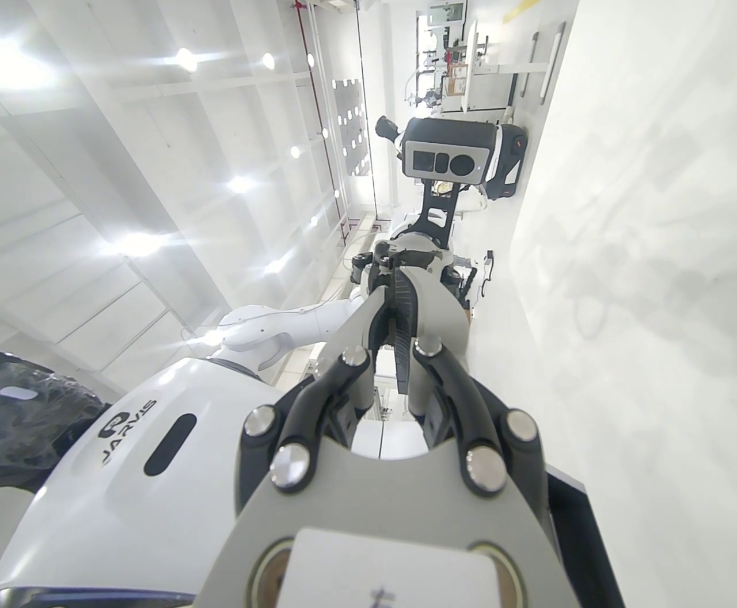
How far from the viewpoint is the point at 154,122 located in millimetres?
3090

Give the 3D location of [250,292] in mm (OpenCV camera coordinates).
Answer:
(-2492, 139, 4546)

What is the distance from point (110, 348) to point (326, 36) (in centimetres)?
667.7

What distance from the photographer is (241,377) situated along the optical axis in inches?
16.70

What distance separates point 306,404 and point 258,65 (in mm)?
5976

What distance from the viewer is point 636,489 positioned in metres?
0.19

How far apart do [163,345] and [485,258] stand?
15.447 feet

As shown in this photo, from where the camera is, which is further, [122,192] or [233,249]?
[233,249]

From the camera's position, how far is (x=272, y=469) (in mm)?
55

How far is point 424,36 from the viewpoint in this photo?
491.6 cm

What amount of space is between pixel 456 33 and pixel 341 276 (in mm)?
5506

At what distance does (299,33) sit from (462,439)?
7230 millimetres

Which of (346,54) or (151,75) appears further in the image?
(346,54)

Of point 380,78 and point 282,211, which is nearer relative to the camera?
point 282,211

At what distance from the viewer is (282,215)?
5.02 m

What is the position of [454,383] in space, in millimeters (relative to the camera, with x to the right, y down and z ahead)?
(19, 29, 75)

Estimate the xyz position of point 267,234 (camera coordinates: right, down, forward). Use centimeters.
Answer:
(-228.9, -93.5, 474.2)

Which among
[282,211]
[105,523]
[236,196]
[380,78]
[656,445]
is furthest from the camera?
[380,78]

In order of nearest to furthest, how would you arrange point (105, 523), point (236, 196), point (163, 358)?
1. point (105, 523)
2. point (163, 358)
3. point (236, 196)

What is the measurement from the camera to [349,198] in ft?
23.20

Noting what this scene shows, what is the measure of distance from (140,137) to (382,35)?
4.76 m

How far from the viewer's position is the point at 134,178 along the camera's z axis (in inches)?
119.35

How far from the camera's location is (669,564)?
161 mm
